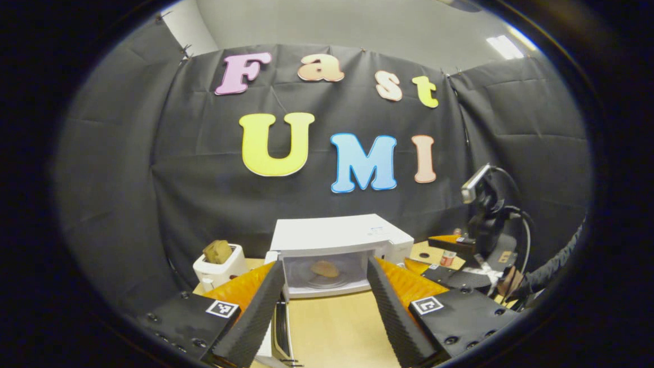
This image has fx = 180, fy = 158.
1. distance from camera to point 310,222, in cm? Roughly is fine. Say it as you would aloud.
sixty-eight centimetres
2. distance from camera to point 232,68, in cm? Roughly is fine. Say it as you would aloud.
sixty-nine centimetres
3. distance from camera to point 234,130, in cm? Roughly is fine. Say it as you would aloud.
seventy-one centimetres
